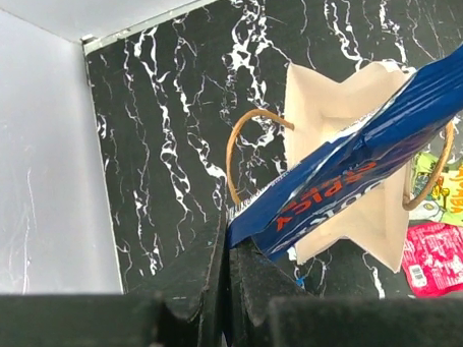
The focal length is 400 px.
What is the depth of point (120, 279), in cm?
58.1
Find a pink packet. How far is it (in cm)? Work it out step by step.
Pixel: (448, 258)
Edge pixels: (459, 227), (462, 290)
Span in the image = sqrt((462 - 459)**2 + (290 - 227)**2) = 63 px
Physical span ~ 6.5 cm
Depth = focal length * physical span / span in the image = 400 * 6.5 / 63 = 41.3 cm
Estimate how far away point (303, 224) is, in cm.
13.5
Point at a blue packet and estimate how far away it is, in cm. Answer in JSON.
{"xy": [348, 165], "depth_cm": 12.3}
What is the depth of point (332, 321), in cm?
3.2
